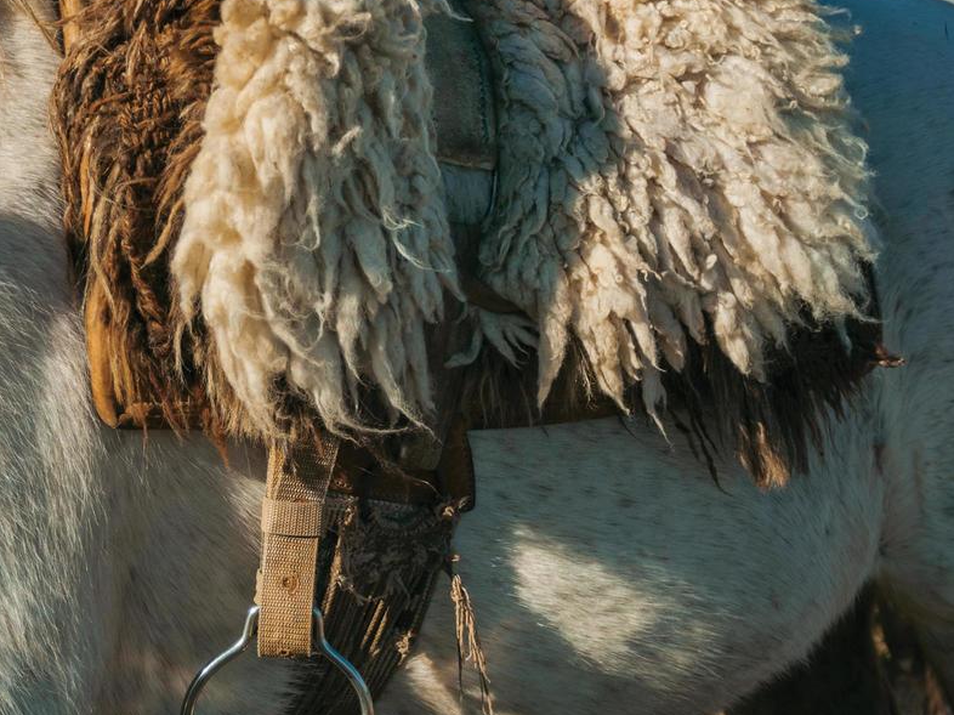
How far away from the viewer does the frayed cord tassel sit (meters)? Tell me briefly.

The estimated depth of the frayed cord tassel from the camera is 1.63 metres.

